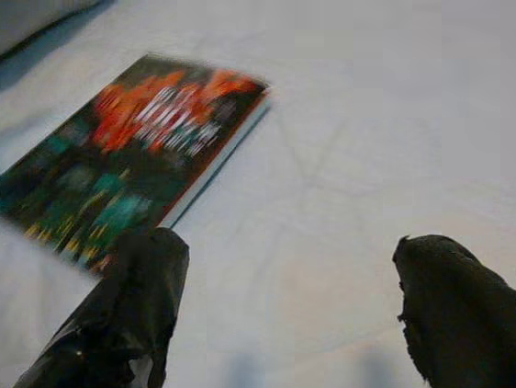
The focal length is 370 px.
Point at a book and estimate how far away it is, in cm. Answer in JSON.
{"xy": [125, 165], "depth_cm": 27.3}
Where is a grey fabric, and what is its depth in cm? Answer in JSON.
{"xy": [3, 23], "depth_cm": 35.8}
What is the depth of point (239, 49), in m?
0.364
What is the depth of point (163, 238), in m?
0.093
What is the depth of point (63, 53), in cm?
38.0
